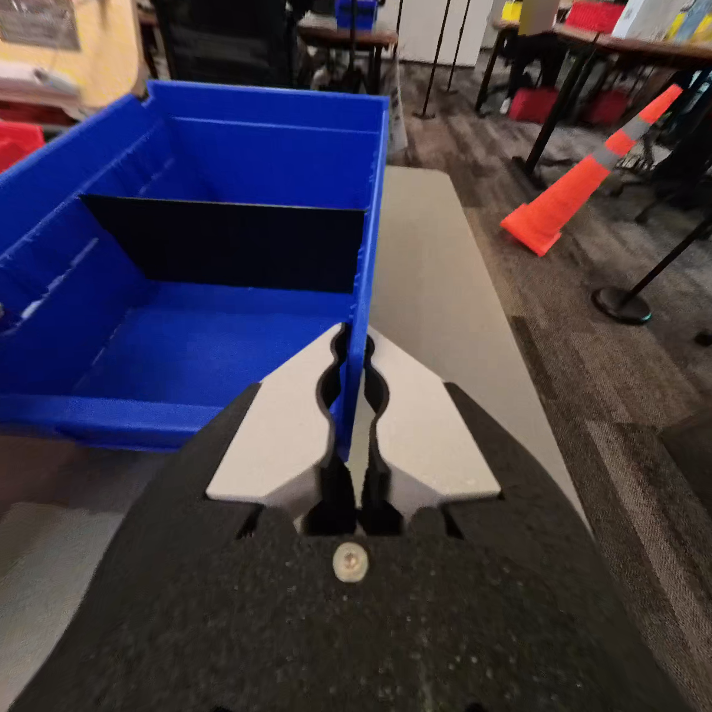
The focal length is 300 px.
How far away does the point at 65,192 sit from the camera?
0.638 feet

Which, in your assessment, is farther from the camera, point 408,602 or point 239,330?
point 239,330

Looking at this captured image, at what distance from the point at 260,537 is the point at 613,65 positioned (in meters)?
5.09

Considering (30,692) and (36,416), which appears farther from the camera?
(36,416)

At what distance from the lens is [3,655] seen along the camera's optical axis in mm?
139

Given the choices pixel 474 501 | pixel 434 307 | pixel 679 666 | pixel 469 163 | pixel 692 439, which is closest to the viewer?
pixel 474 501

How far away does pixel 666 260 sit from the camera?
1.22m

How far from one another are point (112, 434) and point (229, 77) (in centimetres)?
183.1

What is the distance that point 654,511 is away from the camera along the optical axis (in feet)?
2.79

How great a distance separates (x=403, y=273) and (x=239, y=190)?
200 mm

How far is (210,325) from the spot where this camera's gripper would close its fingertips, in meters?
0.14

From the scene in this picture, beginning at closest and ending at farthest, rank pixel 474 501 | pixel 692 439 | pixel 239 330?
pixel 474 501
pixel 239 330
pixel 692 439

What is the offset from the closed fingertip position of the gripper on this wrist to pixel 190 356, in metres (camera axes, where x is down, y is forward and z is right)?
(0.015, 0.067, -0.121)

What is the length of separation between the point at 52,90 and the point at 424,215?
421mm

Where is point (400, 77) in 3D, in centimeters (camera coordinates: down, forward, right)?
(-396.4, 425.5, 63.6)

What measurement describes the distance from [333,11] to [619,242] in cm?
230.2

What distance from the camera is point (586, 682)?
0.04 metres

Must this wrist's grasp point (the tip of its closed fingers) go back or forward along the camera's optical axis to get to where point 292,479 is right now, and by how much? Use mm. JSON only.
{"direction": "back", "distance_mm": 86}

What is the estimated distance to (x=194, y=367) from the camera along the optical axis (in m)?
0.21

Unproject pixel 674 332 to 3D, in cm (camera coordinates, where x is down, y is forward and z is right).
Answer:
(-10.5, 132.9, 141.8)

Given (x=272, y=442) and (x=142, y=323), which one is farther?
(x=142, y=323)

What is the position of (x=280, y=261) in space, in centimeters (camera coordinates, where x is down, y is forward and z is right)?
(-7.4, 23.3, -5.9)

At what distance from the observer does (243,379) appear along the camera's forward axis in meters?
0.21

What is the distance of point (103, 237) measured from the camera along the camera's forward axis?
0.22 metres

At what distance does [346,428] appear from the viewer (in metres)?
0.13

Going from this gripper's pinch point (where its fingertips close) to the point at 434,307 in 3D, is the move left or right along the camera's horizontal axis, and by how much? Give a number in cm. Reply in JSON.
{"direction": "right", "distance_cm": 8.4}

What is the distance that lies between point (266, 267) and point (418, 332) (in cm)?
15.0
